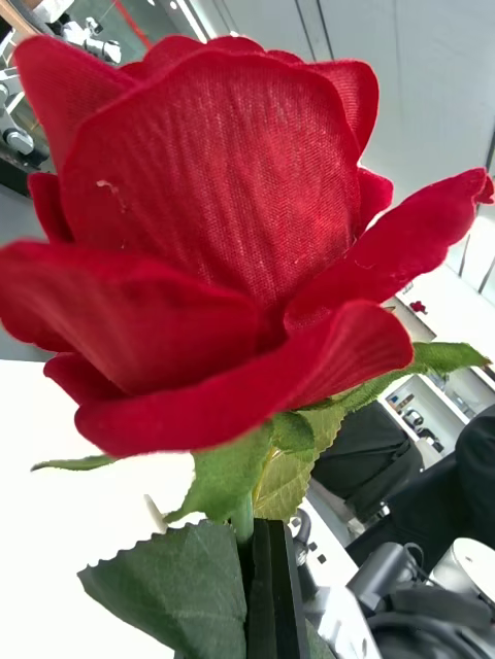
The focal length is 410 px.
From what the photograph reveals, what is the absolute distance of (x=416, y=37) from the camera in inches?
114.98

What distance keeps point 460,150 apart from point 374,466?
9.930 feet

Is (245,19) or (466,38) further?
(245,19)

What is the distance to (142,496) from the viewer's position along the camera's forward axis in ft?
1.940

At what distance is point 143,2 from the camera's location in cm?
468.1

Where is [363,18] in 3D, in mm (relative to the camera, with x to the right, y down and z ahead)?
(935, -2477, 3165)

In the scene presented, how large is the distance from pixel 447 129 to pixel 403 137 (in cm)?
63.8

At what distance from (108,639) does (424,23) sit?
366.9 cm

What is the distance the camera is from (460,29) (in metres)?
2.597

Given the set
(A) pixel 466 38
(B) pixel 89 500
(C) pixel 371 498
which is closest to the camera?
(B) pixel 89 500

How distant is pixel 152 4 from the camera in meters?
4.773

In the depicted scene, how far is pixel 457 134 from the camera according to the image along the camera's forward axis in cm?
339.8

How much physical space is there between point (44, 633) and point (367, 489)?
1853mm

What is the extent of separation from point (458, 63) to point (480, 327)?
10.725 ft

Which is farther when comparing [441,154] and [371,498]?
[441,154]

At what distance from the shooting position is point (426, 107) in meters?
3.431

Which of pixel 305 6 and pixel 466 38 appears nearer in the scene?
pixel 466 38

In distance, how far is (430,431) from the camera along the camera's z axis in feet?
15.932

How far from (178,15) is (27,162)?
3.375 m

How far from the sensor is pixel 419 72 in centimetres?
317.2

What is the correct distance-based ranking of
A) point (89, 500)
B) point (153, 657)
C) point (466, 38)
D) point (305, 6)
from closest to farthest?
point (153, 657)
point (89, 500)
point (466, 38)
point (305, 6)

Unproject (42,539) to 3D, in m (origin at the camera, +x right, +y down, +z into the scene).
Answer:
(-0.215, 0.223, 0.426)

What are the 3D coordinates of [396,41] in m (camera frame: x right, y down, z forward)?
(1.167, -2.232, 3.087)
